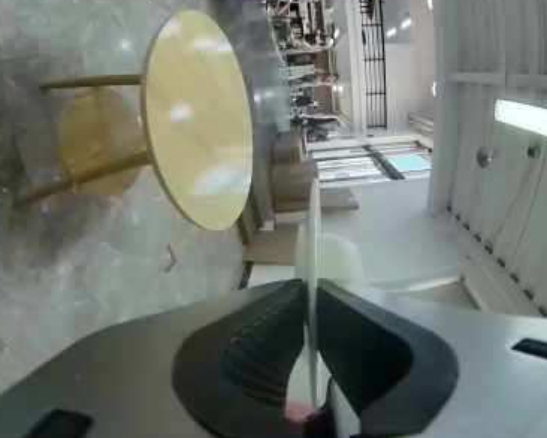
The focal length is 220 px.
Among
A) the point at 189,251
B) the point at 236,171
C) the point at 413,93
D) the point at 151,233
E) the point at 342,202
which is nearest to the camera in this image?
the point at 236,171

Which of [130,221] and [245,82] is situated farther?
[245,82]

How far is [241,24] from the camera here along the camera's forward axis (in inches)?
74.80

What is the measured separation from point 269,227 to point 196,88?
8.852 ft

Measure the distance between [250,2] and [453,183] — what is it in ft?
11.88

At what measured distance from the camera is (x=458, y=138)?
81.21 inches

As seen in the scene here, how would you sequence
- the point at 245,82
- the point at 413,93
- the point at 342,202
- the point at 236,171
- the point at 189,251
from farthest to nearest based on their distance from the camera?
the point at 413,93 → the point at 342,202 → the point at 245,82 → the point at 189,251 → the point at 236,171

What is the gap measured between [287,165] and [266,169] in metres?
0.43

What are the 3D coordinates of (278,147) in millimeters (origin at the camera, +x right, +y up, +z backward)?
(62, 1073, -3272)

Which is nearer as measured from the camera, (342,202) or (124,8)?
(124,8)

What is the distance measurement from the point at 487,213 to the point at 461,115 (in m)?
1.19

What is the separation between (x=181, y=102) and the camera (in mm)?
397

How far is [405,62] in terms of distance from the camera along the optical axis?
505.8 cm

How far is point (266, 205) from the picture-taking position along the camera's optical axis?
3.04 m

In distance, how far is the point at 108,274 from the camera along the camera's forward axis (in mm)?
942

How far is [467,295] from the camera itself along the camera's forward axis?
1.88 meters

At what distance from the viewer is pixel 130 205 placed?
108.8 centimetres

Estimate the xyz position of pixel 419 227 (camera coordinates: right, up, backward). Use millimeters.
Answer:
(1894, -187, -2621)

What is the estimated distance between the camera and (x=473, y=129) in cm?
175.3

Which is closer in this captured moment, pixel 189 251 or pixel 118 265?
pixel 118 265

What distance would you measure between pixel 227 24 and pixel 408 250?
3327 millimetres

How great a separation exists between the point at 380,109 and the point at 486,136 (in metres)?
5.44

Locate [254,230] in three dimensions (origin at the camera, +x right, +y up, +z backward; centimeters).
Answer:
(-23.5, -15.2, -287.9)
